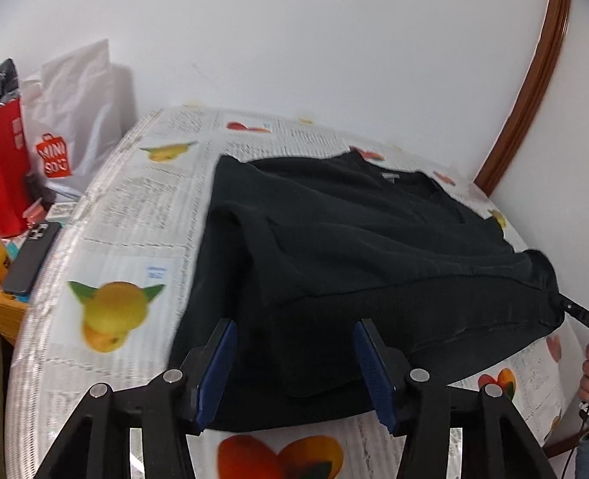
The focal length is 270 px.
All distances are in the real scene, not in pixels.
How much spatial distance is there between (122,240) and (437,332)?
27.3 cm

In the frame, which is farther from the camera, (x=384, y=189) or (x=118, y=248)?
(x=384, y=189)

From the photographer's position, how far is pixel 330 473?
115mm

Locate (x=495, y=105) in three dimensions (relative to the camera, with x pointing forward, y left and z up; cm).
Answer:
(54.6, -59.8, 41.5)

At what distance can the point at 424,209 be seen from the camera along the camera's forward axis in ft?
1.25

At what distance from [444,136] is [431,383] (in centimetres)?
74.2

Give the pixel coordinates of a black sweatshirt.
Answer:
(365,250)

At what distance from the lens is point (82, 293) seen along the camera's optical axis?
0.518ft

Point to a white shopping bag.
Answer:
(71,112)

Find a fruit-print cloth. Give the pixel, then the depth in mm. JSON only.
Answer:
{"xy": [135, 216], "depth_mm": 230}

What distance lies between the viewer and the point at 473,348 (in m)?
0.19

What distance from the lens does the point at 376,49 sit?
17.66 inches

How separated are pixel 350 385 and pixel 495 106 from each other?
2.806 ft

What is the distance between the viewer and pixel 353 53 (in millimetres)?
455

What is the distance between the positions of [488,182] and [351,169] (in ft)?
2.12

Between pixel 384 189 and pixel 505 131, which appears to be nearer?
pixel 384 189

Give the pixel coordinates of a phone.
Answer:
[28, 259]

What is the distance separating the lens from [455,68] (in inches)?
18.75

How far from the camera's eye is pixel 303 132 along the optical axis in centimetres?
49.4

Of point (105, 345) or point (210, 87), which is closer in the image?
point (105, 345)

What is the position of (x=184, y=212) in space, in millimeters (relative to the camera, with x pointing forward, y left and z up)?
(250, 111, 28)
